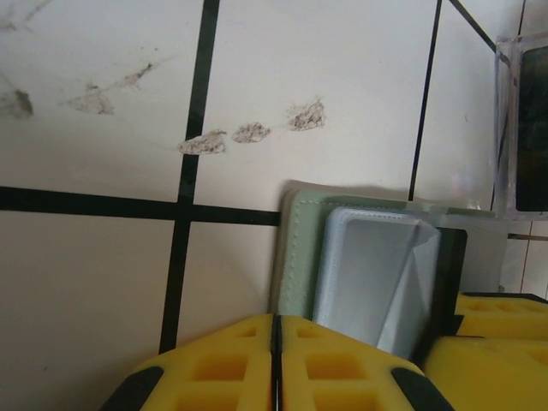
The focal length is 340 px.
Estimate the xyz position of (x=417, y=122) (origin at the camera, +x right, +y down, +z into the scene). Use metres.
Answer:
(0.059, -0.035, 0.136)

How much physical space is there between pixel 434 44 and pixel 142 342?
150mm

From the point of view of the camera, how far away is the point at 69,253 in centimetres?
6.2

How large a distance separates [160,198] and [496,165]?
205mm

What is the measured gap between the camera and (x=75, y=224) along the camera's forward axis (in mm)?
62

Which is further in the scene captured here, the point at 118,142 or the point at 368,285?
the point at 368,285

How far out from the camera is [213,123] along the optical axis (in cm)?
7.8

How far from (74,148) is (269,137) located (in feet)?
0.15

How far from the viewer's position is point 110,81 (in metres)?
0.06

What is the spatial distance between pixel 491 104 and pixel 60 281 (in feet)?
0.70

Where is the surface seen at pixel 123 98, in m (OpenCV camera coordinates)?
(-0.029, -0.021, 0.065)

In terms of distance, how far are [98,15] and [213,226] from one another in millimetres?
48

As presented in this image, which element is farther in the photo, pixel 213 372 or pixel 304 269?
pixel 304 269

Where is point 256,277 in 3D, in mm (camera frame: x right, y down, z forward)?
(-4, 19, 91)

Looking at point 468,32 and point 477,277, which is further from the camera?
point 477,277

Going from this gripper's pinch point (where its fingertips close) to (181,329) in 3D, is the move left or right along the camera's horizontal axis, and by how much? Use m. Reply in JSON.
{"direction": "left", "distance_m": 0.023}

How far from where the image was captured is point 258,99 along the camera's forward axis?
3.35 inches

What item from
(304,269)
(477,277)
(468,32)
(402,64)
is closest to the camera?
(304,269)

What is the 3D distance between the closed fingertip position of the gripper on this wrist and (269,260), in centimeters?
2.0

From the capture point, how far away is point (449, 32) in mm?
145

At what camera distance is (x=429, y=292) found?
5.21 inches

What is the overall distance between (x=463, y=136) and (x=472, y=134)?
10 mm

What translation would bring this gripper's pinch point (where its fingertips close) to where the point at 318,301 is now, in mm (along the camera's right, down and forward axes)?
(12, -7, 3)

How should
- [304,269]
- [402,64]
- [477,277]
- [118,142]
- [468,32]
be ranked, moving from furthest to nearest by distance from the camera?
[477,277] > [468,32] > [402,64] > [304,269] > [118,142]

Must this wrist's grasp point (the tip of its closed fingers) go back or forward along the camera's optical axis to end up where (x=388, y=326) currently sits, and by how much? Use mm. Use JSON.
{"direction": "forward", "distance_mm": 27}

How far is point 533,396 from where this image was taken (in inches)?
3.55

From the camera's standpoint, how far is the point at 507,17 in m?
0.18
